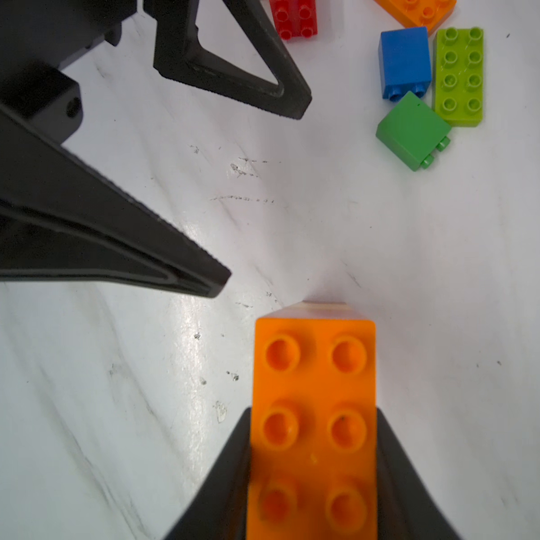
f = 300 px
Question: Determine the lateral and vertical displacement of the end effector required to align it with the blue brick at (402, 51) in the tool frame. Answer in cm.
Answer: 6.2cm to the right / 11.4cm up

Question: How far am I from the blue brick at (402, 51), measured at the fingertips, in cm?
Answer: 22.4cm

